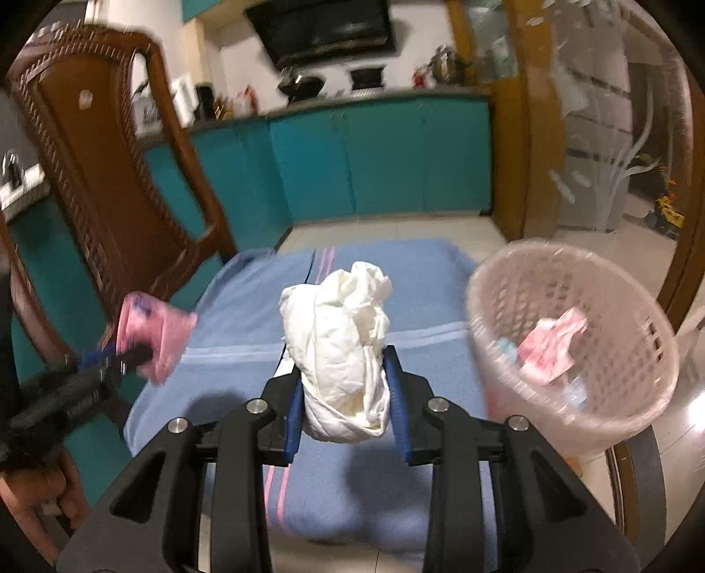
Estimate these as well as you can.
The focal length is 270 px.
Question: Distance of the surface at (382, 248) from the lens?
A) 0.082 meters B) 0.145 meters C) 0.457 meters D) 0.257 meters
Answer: C

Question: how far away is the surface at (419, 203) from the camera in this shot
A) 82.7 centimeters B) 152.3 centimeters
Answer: B

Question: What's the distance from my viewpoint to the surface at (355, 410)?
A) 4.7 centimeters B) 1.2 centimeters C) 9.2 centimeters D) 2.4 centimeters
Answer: C

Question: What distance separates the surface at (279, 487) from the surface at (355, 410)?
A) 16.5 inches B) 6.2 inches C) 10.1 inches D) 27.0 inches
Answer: B

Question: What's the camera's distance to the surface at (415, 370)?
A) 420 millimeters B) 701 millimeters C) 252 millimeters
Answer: C

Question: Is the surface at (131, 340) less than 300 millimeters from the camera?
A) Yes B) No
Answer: A

